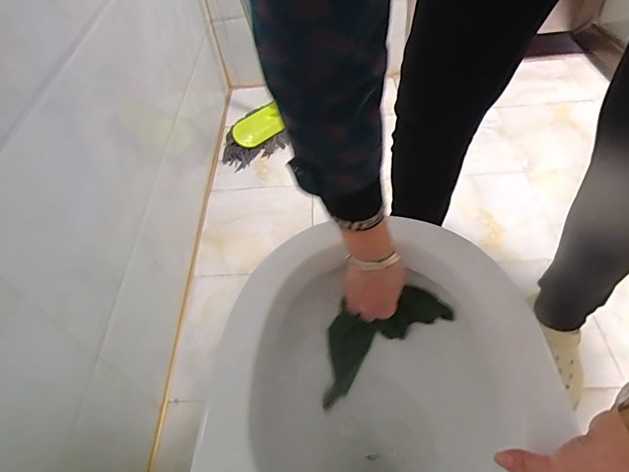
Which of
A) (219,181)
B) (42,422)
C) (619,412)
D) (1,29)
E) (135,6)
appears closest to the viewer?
(619,412)

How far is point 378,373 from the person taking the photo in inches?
22.14

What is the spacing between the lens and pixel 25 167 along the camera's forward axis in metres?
0.49

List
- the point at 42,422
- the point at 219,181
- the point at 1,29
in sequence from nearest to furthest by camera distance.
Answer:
the point at 1,29 → the point at 42,422 → the point at 219,181

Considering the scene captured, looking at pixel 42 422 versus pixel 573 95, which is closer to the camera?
pixel 42 422

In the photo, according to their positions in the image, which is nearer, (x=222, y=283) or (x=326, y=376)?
(x=326, y=376)

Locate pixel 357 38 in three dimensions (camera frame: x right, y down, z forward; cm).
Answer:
(2.8, -12.9, 26.9)

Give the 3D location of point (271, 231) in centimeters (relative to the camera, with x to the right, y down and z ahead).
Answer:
(-10.3, -1.2, 99.9)

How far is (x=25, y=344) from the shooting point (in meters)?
0.45

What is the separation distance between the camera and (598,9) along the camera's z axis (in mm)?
1192

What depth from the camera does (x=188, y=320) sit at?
2.772ft

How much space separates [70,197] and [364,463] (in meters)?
0.52

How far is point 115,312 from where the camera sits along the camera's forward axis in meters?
0.64

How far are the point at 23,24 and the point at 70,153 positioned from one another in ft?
0.55

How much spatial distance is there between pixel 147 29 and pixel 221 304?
1.887 ft

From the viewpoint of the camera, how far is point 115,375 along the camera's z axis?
2.053 ft

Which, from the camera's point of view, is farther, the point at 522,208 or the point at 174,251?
the point at 522,208

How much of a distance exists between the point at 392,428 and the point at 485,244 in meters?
0.55

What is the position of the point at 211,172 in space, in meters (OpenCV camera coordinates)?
(-0.276, -0.171, 1.113)

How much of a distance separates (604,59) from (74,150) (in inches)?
55.74

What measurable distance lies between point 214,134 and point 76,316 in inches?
30.33

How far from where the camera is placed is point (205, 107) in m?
1.14

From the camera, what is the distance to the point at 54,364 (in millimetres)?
497
